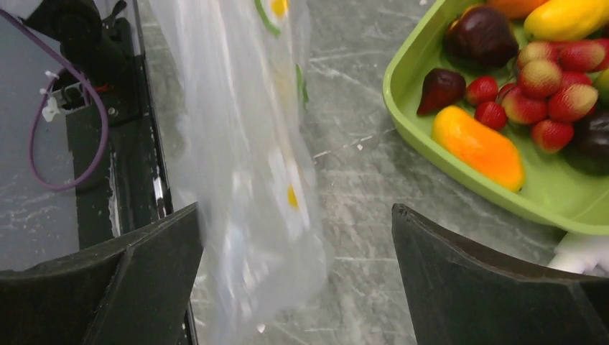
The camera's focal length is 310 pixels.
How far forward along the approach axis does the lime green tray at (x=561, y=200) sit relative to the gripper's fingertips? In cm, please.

11.9cm

